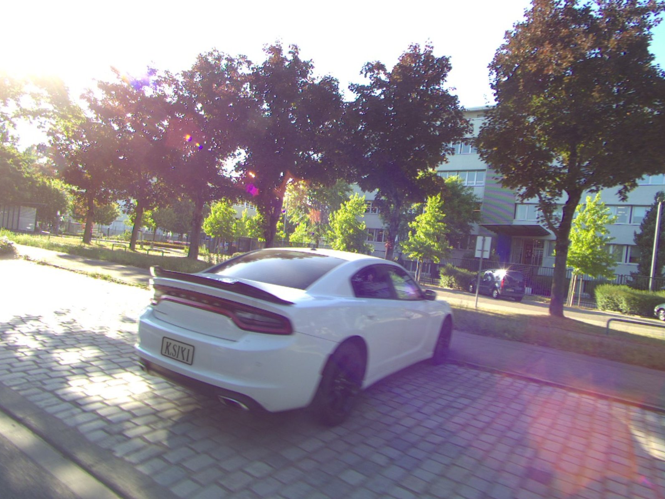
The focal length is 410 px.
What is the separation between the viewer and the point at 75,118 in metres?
16.2

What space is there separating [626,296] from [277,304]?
27539 mm

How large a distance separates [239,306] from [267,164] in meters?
15.2

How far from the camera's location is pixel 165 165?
22.9 metres

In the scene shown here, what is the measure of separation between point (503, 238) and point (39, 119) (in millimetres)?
38078

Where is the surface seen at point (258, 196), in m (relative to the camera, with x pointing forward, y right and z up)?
(19.14, -3.42, 2.36)

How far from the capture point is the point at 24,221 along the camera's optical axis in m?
42.8

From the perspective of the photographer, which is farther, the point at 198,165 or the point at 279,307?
the point at 198,165

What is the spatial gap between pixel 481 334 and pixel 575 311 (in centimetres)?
1690

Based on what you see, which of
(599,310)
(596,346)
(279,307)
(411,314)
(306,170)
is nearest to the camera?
(279,307)

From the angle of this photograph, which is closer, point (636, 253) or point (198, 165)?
point (198, 165)

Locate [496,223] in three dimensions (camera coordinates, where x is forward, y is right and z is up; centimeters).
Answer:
(4540, 1832, 283)

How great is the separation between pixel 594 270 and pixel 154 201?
28804 mm

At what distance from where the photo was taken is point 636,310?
23.4m

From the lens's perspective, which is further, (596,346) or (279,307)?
(596,346)

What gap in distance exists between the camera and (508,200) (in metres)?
44.9

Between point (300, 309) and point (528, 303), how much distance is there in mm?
25089

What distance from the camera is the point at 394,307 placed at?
4.43m

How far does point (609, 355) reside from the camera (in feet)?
24.9

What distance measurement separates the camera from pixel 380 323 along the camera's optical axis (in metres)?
4.03

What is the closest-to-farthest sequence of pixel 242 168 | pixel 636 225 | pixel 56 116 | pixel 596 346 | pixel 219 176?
1. pixel 596 346
2. pixel 56 116
3. pixel 242 168
4. pixel 219 176
5. pixel 636 225

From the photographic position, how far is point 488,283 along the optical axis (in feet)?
85.2

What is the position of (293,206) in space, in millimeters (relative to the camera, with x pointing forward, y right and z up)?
(52589, -4902, 5235)
